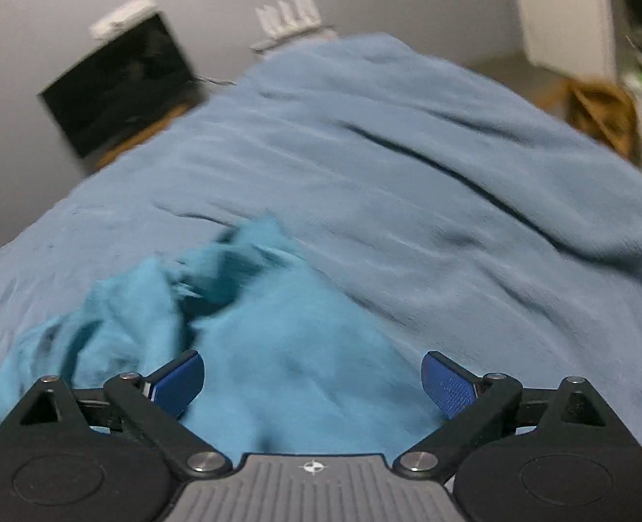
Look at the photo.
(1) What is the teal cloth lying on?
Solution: The larger grey-blue blanket
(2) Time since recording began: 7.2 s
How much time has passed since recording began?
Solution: 7.2 s
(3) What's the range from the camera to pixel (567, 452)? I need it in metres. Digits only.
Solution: 0.05
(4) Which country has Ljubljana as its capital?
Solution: Slovenia
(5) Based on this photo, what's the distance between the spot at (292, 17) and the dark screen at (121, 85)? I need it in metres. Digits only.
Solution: 0.90
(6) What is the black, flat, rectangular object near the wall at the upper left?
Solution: It looks like a screen, such as a monitor or TV.
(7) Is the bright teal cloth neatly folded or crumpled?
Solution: It is crumpled.
